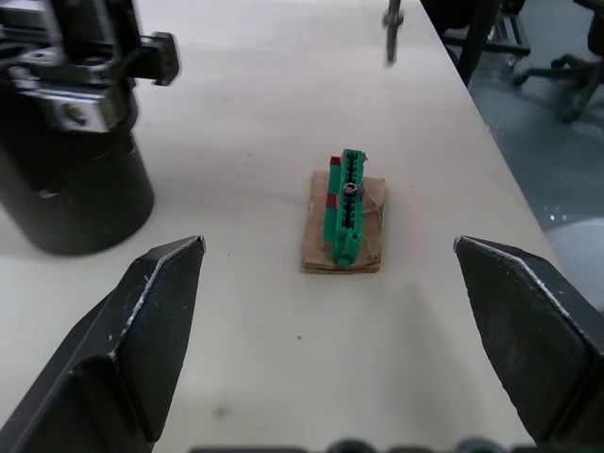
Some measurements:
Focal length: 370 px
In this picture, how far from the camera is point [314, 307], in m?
0.116 m
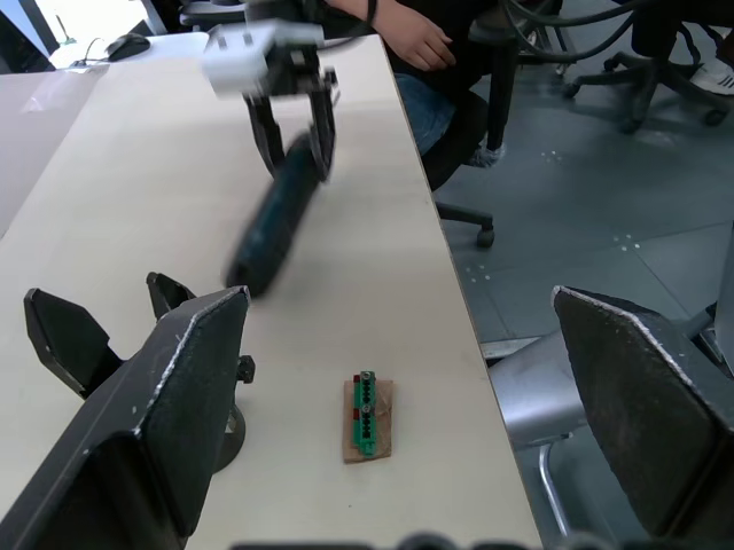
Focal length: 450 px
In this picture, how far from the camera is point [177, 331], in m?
0.073 m
